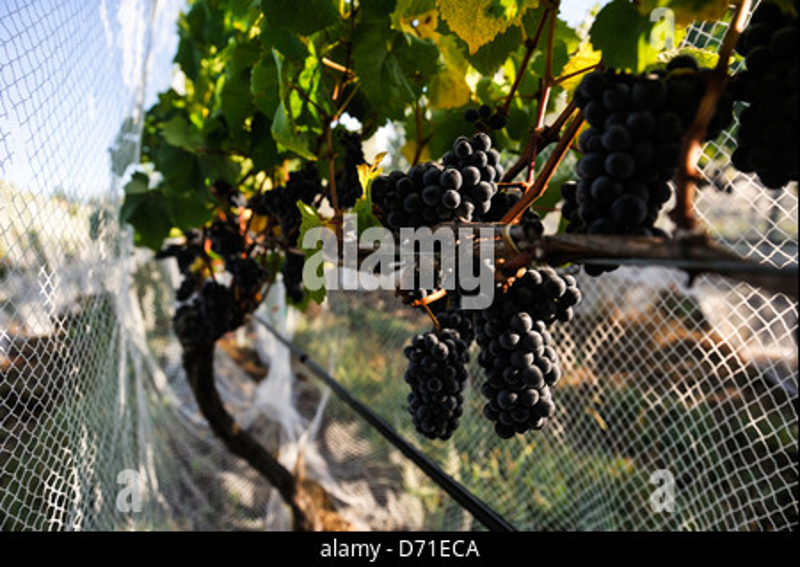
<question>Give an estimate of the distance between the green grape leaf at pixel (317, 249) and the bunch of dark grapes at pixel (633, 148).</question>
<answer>That's roughly 0.277 metres.</answer>
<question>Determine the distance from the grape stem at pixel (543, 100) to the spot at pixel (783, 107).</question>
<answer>Looks like 0.180 metres.</answer>
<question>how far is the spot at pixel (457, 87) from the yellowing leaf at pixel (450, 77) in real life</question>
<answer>I'd say 0.014 metres.</answer>
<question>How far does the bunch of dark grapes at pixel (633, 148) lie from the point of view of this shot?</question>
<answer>Somewhere near 0.312 metres.</answer>
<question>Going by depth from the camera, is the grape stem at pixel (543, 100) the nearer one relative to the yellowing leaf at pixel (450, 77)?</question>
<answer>yes</answer>
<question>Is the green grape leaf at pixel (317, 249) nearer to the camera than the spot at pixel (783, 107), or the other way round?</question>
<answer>The spot at pixel (783, 107), it seems.</answer>
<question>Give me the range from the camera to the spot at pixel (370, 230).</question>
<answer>0.465 metres or so.</answer>
